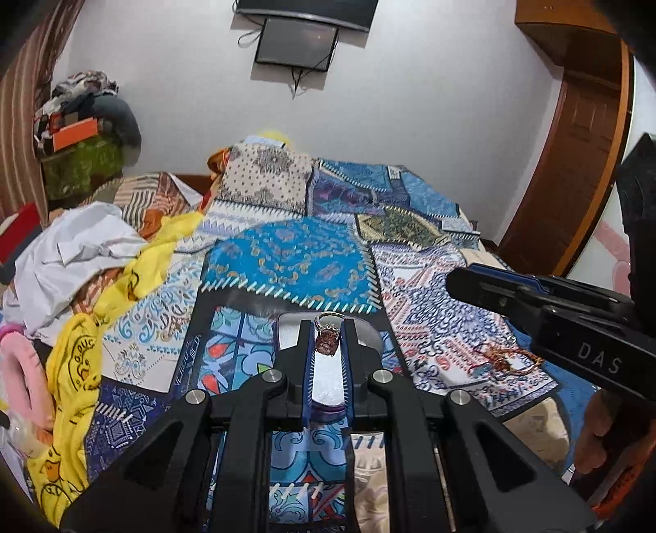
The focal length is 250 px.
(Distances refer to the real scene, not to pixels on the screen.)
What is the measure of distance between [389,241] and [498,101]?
1.83m

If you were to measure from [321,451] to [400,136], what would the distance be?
1648 millimetres

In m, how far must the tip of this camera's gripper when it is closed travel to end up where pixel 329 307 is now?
0.16

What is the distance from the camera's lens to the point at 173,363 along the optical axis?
20.0cm

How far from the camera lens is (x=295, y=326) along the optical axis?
22.8 cm

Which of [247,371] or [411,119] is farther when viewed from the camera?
[411,119]

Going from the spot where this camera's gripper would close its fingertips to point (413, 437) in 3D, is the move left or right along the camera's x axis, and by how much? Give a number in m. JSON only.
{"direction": "right", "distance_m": 0.022}

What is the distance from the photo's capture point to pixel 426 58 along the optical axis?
107.7cm

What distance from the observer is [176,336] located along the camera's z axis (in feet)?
0.74

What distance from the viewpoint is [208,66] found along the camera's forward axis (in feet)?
3.16

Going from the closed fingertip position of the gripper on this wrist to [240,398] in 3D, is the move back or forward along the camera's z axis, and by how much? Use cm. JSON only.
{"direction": "back", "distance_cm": 6.4}

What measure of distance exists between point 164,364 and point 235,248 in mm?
165

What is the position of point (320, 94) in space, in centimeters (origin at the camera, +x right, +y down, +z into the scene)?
(-4.7, -96.2, 119.9)

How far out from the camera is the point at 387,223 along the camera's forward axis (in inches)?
20.95

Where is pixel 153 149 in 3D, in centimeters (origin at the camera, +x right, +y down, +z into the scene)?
(-110.6, -72.3, 118.0)

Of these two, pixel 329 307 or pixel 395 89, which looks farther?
pixel 395 89

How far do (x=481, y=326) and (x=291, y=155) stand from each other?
60.9 centimetres

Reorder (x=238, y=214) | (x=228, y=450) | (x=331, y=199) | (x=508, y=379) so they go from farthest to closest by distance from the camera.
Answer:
(x=331, y=199), (x=238, y=214), (x=508, y=379), (x=228, y=450)

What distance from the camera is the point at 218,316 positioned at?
0.23 metres

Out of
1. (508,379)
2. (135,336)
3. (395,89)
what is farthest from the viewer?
(395,89)

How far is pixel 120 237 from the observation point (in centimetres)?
50.5

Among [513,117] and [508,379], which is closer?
[508,379]

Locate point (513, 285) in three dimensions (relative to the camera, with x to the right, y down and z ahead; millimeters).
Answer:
(91, 10, 99)

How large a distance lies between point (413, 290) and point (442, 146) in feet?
5.16

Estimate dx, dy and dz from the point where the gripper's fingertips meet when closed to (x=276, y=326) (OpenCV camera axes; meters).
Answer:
(-0.045, 0.019, 0.079)

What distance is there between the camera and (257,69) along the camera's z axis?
1042 mm
